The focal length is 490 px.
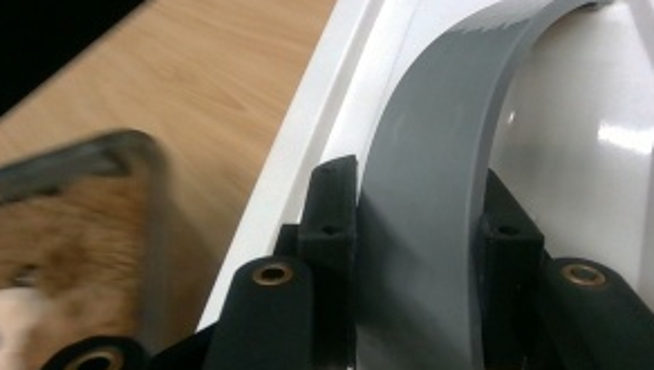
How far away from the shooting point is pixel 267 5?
0.492m

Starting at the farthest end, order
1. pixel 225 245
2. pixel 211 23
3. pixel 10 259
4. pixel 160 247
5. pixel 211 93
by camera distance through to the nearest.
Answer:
1. pixel 211 23
2. pixel 211 93
3. pixel 225 245
4. pixel 10 259
5. pixel 160 247

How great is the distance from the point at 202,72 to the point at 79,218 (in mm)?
249

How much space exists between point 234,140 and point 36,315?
0.712 ft

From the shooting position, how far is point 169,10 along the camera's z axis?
0.539 metres

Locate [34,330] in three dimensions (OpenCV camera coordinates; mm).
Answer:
(-119, 59, 205)

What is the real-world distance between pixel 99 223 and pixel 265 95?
0.209 m

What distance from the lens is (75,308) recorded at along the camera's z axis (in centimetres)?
20.7

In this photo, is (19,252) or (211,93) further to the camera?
(211,93)

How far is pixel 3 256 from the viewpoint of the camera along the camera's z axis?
22.5 centimetres

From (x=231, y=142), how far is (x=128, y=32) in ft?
0.759

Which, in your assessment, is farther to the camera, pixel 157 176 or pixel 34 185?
pixel 34 185

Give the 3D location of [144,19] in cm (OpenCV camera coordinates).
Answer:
(-20.0, -18.2, 54.1)

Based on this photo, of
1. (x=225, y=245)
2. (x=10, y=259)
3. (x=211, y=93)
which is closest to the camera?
(x=10, y=259)

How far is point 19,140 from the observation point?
1.576 ft

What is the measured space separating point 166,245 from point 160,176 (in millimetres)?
36

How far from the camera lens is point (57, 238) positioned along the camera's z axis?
23.2cm

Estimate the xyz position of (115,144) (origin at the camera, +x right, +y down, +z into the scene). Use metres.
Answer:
(-0.102, -0.020, 0.241)

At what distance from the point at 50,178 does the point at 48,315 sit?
0.252ft

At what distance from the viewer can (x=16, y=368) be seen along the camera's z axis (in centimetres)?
20.3

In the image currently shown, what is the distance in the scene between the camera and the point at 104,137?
0.800ft

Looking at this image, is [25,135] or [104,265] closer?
[104,265]

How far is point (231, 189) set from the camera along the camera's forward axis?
1.221 feet
